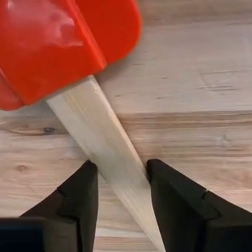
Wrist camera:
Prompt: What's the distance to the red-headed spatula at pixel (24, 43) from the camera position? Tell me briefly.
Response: 0.065 m.

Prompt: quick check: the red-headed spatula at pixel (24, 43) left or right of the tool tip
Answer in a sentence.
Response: It's left for the red-headed spatula at pixel (24, 43).

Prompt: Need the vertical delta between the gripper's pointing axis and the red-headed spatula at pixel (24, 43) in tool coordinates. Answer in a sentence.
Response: The red-headed spatula at pixel (24, 43) is 0.056 m up.

